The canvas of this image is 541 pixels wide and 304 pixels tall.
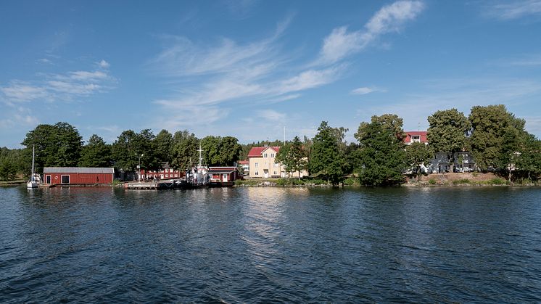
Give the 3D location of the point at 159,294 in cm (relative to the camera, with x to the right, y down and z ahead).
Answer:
(-518, 666, 1627)

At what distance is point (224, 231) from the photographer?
98.5 feet

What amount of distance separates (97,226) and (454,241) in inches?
1195

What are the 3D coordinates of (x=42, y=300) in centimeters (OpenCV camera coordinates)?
(-1025, 665, 1561)

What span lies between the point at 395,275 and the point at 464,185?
234 ft

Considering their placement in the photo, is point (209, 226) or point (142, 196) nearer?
point (209, 226)

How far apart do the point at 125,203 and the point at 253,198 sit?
64.8 ft

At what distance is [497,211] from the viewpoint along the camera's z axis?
38750mm

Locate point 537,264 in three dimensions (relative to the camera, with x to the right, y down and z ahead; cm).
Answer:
(1552, 653, 2017)

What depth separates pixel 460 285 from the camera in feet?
56.0

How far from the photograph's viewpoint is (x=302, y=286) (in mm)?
17078

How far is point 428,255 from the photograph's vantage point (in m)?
22.0

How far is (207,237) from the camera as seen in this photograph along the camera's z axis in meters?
27.8

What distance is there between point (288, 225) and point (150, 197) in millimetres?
36018

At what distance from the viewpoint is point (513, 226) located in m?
30.7

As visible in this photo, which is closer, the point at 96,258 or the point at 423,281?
the point at 423,281

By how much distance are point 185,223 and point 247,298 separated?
794 inches

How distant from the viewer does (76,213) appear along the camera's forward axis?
40000 millimetres

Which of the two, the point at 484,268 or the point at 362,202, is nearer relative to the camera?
the point at 484,268

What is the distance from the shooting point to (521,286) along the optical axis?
55.2 ft

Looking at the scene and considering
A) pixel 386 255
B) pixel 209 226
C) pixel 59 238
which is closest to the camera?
pixel 386 255

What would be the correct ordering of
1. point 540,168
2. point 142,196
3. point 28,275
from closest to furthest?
point 28,275
point 142,196
point 540,168

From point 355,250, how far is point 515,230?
51.2 feet
